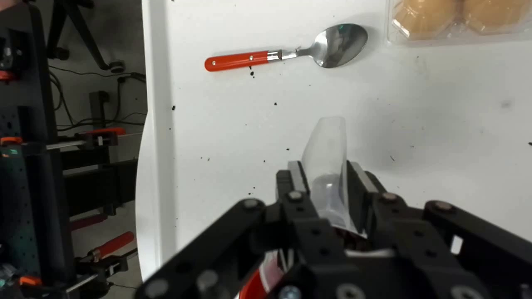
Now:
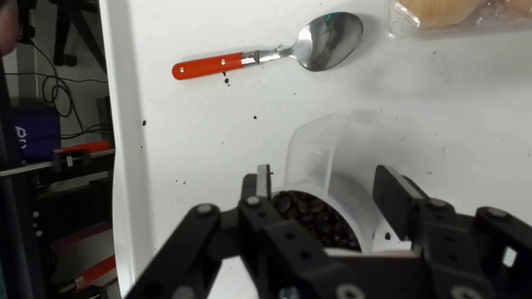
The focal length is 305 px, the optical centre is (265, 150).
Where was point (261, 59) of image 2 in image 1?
[283, 56]
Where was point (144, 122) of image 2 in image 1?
[173, 107]
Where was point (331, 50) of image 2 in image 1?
[343, 51]
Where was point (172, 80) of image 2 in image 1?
[203, 71]
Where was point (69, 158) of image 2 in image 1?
[100, 138]
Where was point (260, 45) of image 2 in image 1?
[282, 45]
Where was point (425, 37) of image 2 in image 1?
[412, 45]
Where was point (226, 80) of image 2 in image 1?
[251, 73]
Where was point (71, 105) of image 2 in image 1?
[61, 98]
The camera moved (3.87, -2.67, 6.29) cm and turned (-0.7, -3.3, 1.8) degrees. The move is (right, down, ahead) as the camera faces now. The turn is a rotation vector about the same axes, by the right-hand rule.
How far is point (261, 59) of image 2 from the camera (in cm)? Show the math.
Same point in image 1: (283, 56)
Lens distortion: small
Corrected for the turn = (283, 56) rotated by (0.7, 3.3, -1.8) degrees = (298, 51)
Disparity in x = 298 - 261 = 37 px
Pixels from centre = 298 - 265 = 33 px
Depth = (focal length × move right - pixels from centre × move ahead) / disparity = (305 × 3.87 - 33 × 6.29) / 37 = (1180.35 - 207.57) / 37 = 972.78 / 37 = 26.3 cm
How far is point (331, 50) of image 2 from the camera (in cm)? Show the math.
Same point in image 1: (343, 51)
Lens distortion: small
Corrected for the turn = (343, 51) rotated by (0.7, 3.3, -1.8) degrees = (359, 42)
Disparity in x = 359 - 331 = 28 px
Pixels from centre = 359 - 265 = 94 px
Depth = (focal length × move right - pixels from centre × move ahead) / disparity = (305 × 3.87 - 94 × 6.29) / 28 = (1180.35 - 591.26) / 28 = 589.09 / 28 = 21.0 cm
